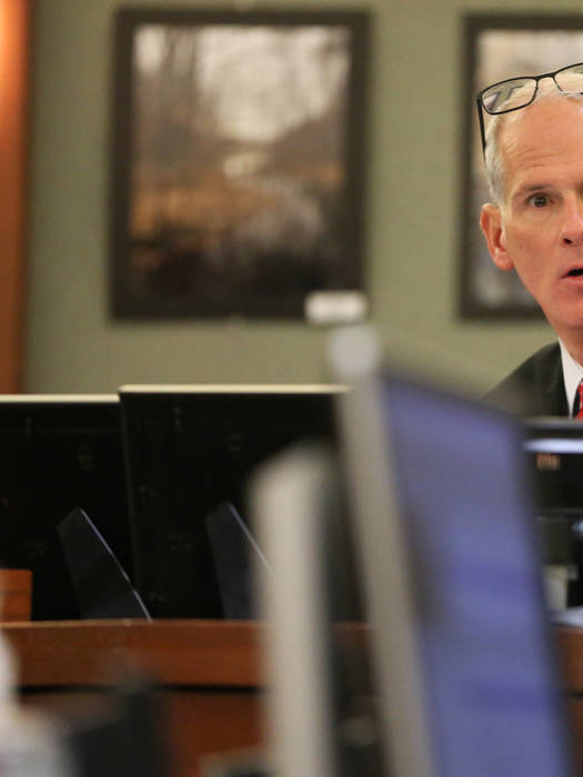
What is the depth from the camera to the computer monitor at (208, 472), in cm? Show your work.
Opposite edges: (221, 386), (221, 618)
Actual size parallel to the image plane ≈ 19.4 cm
Apparent size = 618 - 386 = 232 px
Focal length ≈ 5370 px
Depth = focal length · actual size / apparent size = 5370 · 19.4 / 232 = 449.0 cm
